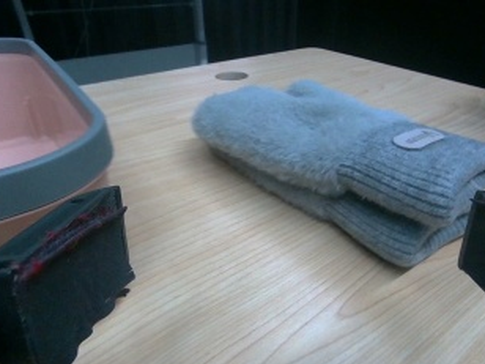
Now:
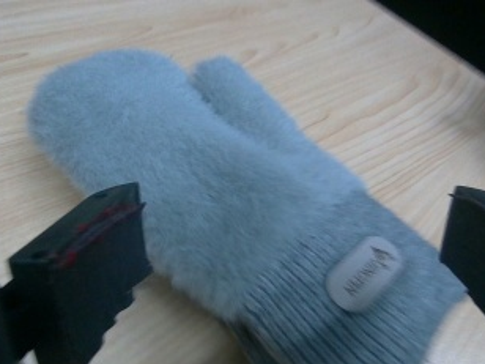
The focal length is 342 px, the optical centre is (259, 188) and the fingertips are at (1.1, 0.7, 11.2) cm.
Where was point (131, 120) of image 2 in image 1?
[257, 103]
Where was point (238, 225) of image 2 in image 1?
[332, 130]
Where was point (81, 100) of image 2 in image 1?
[225, 103]
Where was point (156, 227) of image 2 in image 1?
[281, 146]
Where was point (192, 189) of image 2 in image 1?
[300, 126]
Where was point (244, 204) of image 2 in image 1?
[333, 123]
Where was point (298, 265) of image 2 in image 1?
[373, 138]
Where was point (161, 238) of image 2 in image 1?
[284, 150]
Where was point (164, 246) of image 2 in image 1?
[286, 153]
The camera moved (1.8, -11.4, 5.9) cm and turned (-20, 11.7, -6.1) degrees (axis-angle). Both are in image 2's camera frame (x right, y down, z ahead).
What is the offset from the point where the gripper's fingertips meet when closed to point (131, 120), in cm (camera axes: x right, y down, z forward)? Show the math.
Match in image 1: (257, 103)
Lens distortion: small
Without the rotation = (257, 103) rotated by (20, -11.7, 6.1) degrees = (197, -50)
Disparity in y = -50 - 120 = -170 px
Pixels from centre = -50 - 188 = -238 px
Depth = (focal length · move down - pixels from centre · move ahead) / disparity = (342 · (-11.4) - (-238) · 5.9) / (-170) = (-3898.8 - (-1404.2)) / (-170) = -2494.6 / (-170) = 14.7 cm
Right of the camera = (x - centre x) · depth / focal length = (131 - 259) · 14.7 / 342 = -5.5 cm
Down from the camera = (y - centre y) · depth / focal length = (120 - 188) · 14.7 / 342 = -2.9 cm
Offset = (right, down, depth) - fingertips = (-5.5, -2.9, 14.7) - (1.1, 0.7, 11.2) = (-6.6, -3.6, 3.5) cm
Between the fingers? no
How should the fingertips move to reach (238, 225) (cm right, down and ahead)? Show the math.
Match in image 1: (332, 130)
Lens distortion: small
Without the rotation = (332, 130) rotated by (20, -11.7, 6.1) degrees = (278, 2)
Disparity in y = 2 - 225 = -223 px
Pixels from centre = 2 - 188 = -186 px
Depth = (focal length · move down - pixels from centre · move ahead) / disparity = (342 · (-11.4) - (-186) · 5.9) / (-223) = (-3898.8 - (-1097.4)) / (-223) = -2801.4 / (-223) = 12.6 cm
Right of the camera = (x - centre x) · depth / focal length = (238 - 259) · 12.6 / 342 = -0.8 cm
Down from the camera = (y - centre y) · depth / focal length = (225 - 188) · 12.6 / 342 = 1.4 cm
Offset = (right, down, depth) - fingertips = (-0.8, 1.4, 12.6) - (1.1, 0.7, 11.2) = (-1.9, 0.7, 1.4) cm
Between the fingers? maybe
